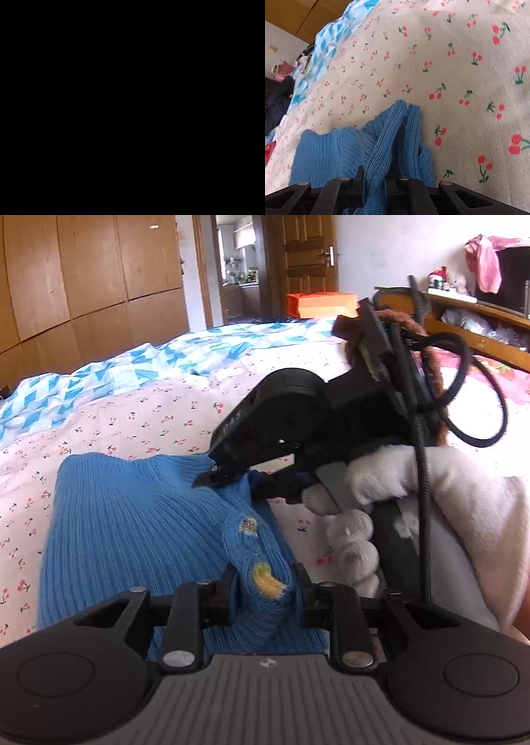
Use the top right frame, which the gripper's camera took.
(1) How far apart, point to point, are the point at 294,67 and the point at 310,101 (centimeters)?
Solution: 133.1 centimeters
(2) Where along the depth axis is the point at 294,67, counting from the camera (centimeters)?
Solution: 163.2 centimeters
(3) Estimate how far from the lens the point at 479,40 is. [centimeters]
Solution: 13.7 centimeters
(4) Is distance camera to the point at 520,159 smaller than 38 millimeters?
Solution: No
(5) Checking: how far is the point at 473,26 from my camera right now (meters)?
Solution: 0.139 meters
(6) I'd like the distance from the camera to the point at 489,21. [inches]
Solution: 4.8 inches
